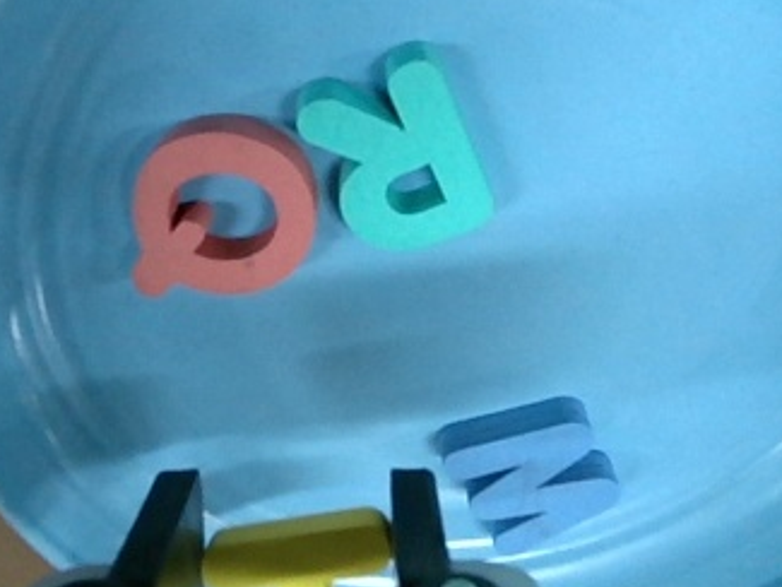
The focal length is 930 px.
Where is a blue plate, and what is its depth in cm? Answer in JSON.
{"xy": [754, 27], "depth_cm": 15.4}
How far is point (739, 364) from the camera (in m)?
0.188
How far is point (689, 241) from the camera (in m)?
0.175
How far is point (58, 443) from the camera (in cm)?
17.7
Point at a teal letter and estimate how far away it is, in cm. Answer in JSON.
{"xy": [412, 179], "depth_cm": 16.2}
